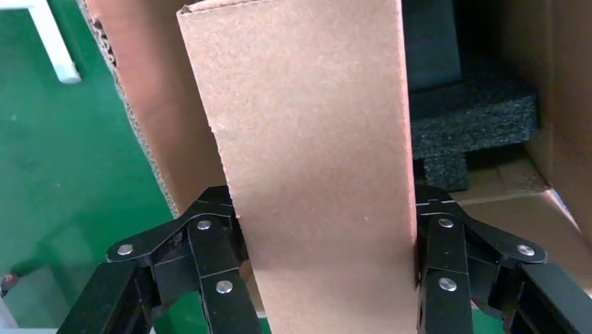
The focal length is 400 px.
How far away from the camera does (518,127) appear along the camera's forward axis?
1.166ft

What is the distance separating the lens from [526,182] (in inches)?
15.58

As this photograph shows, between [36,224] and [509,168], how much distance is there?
1.764 m

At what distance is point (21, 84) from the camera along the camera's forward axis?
1280 millimetres

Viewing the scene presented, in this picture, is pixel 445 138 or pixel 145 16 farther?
pixel 445 138

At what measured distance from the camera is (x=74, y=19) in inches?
44.53

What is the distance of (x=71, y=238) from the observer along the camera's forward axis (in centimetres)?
161.1

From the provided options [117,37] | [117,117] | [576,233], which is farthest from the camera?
[117,117]

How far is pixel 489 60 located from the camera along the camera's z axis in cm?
45.5

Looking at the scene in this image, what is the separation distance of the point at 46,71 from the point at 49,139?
0.254 metres

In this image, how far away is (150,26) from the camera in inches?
11.23

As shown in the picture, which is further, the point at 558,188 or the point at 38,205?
the point at 38,205

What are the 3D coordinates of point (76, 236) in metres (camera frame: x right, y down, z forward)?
(-0.884, 0.281, 1.598)

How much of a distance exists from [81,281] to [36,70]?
0.958m

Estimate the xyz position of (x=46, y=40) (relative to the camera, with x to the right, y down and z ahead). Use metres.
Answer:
(-0.739, -0.375, 1.166)

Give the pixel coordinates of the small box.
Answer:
[318,167]

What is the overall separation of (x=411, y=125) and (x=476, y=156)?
12.9 cm

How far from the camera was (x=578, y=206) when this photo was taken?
1.056 feet
